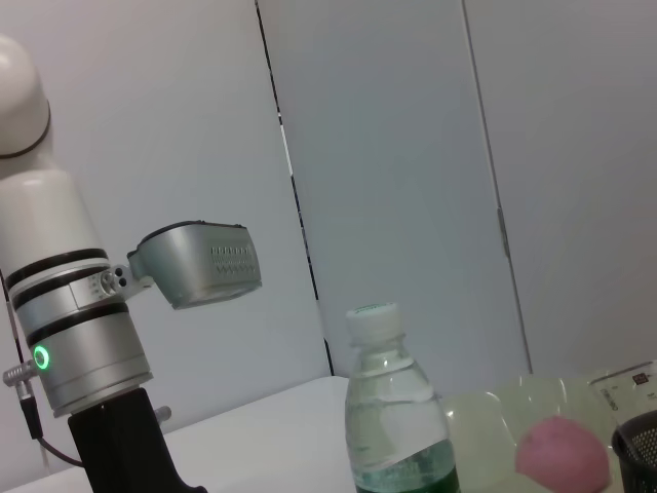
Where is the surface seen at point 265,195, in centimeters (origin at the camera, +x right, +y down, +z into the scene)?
(-10.3, -7.7, 91.7)

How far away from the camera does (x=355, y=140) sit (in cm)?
77.6

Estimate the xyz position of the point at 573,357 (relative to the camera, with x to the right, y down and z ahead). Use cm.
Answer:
(21.3, 9.8, 56.0)

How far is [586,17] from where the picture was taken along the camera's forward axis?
482 mm

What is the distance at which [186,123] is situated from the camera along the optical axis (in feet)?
2.836

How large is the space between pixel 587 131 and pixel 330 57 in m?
0.385

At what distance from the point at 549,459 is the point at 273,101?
25.84 inches

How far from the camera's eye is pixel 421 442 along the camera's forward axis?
34.2 centimetres

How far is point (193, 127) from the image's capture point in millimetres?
869

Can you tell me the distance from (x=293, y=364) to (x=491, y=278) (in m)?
0.400

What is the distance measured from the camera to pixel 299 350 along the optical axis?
93.3 cm

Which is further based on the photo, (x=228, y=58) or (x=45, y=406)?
(x=228, y=58)

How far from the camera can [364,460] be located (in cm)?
34.8

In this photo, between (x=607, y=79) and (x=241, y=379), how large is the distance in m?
0.620

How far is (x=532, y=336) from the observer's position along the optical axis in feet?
1.954

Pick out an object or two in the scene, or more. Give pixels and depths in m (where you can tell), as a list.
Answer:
- pink peach (562, 458): 0.442 m
- water bottle (395, 421)

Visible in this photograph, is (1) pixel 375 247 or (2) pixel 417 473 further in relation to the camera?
(1) pixel 375 247
